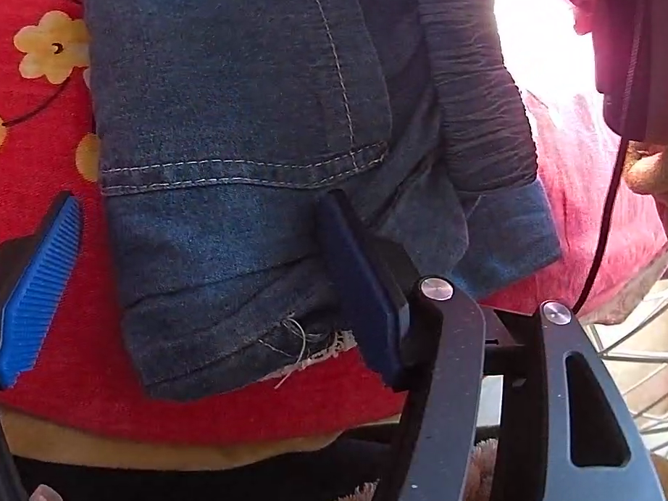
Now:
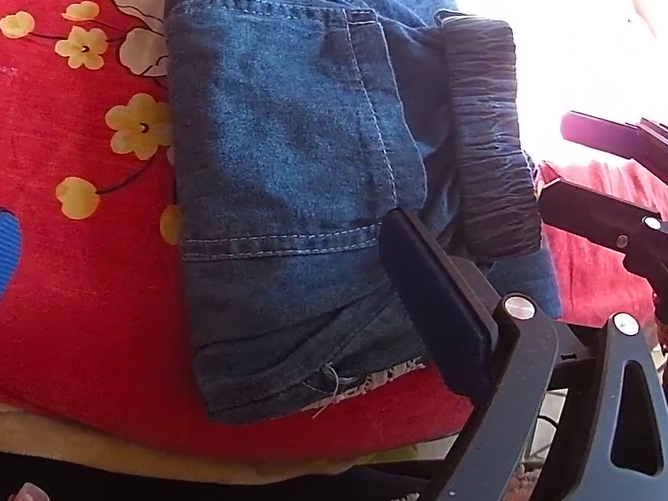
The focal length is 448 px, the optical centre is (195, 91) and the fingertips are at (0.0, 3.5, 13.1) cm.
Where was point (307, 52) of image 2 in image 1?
out of view
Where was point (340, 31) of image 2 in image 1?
out of view
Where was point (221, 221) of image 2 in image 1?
[150, 142]
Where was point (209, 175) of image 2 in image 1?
[133, 87]
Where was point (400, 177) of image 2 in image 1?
[355, 98]
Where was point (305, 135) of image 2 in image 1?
[244, 44]
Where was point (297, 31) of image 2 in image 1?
out of view
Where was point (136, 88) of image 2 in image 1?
[49, 6]
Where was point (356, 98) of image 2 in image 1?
[302, 4]
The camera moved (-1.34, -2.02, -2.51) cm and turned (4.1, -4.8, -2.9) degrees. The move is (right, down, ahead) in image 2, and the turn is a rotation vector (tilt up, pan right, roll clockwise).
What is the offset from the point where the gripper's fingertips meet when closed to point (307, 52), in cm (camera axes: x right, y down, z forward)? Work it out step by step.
Match in image 1: out of view, so can't triangulate
Depth ≈ 16.7 cm
Right of the camera = (x - centre x) × depth / focal length = (307 - 195) × 16.7 / 448 = 4.2 cm
Down from the camera = (y - centre y) × depth / focal length = (52 - 91) × 16.7 / 448 = -1.5 cm
Offset = (right, down, depth) - fingertips = (4.2, -1.5, 16.7) - (0.0, 3.5, 13.1) = (4.2, -5.0, 3.6) cm
Between the fingers? no
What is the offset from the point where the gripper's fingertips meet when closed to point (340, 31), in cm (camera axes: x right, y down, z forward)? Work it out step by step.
Match in image 1: out of view, so can't triangulate
Depth ≈ 17.1 cm
Right of the camera ≈ 5.8 cm
Down from the camera ≈ -2.4 cm
Offset = (right, down, depth) - fingertips = (5.8, -2.4, 17.1) - (0.0, 3.5, 13.1) = (5.8, -5.9, 4.0) cm
Between the fingers? no
